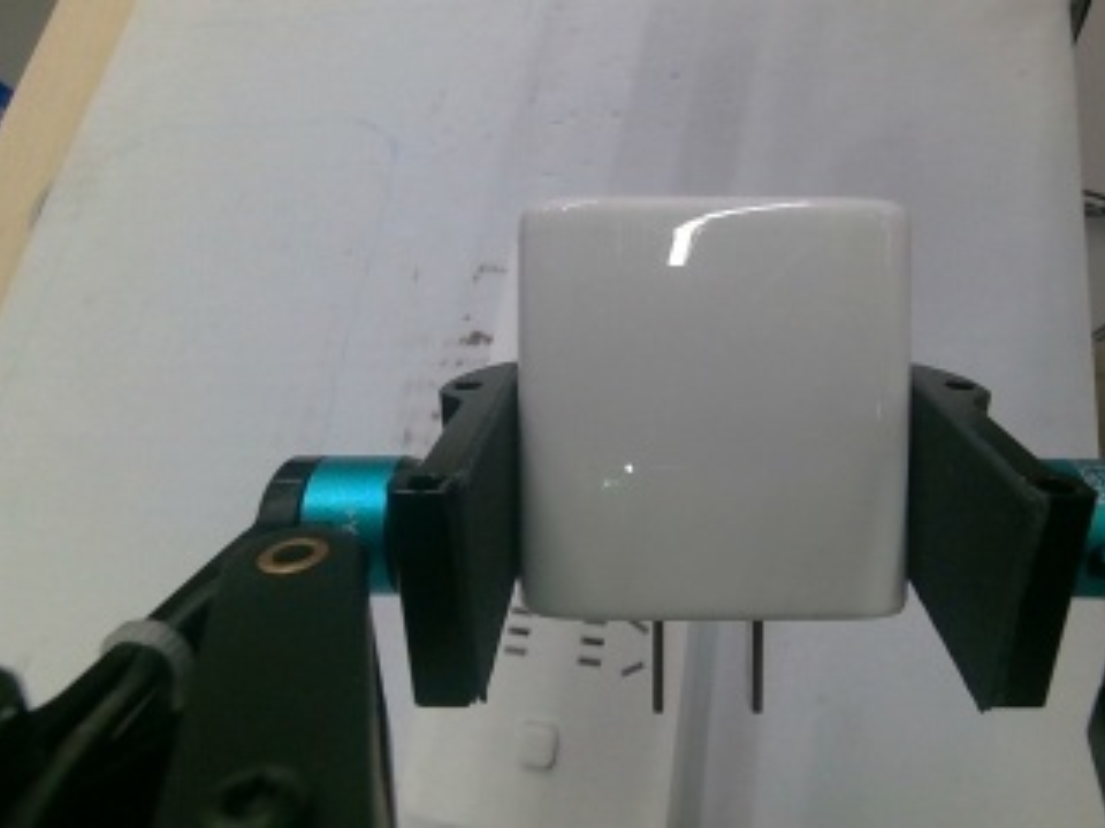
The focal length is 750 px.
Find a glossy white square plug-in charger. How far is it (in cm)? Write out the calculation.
Location: (713, 322)
Edge pixels: (713, 201), (713, 615)
Span in the image = 615 - 201 = 414 px
True span ≈ 5.3 cm
Distance = focal length * true span / span in the image = 750 * 5.3 / 414 = 9.6 cm
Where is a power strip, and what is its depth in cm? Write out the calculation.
Location: (561, 757)
Edge pixels: (416, 715), (702, 715)
Span in the image = 702 - 416 = 286 px
True span ≈ 9.5 cm
Distance = focal length * true span / span in the image = 750 * 9.5 / 286 = 24.9 cm
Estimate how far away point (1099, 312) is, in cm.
99.0
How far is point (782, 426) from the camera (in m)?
0.095
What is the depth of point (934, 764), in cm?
23.6
